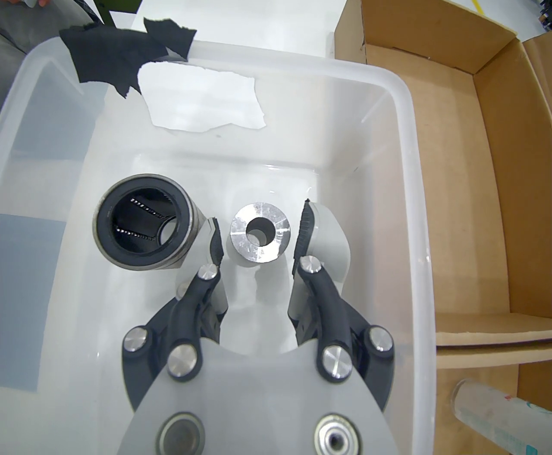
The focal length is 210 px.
[request] Which is closer to where the photo was taken from, the spot at pixel x=388, y=80 or the larger black-and-steel linear bearing at x=144, y=221?
[reply] the spot at pixel x=388, y=80
[request] Which is closer to where the photo was taken from, the spot at pixel x=196, y=241 or the torn white label at x=202, y=101?
[reply] the spot at pixel x=196, y=241
[request] Which is closer to where the photo was taken from, the spot at pixel x=144, y=111 or the spot at pixel x=386, y=119?
[reply] the spot at pixel x=386, y=119
[request] I'd like to know the distance between the torn white label at x=202, y=101 and the spot at pixel x=144, y=111.
[reply] 45 millimeters
[request] Under 96 millimeters from the camera, the spot at pixel x=142, y=228?
[reply] no
[request] Guess how far the spot at pixel x=82, y=114 is from the lens.
[reply] 131 millimeters
[request] I'd like to know the distance between the larger black-and-steel linear bearing at x=144, y=221 and the spot at pixel x=142, y=228.
[reply] 5 millimeters
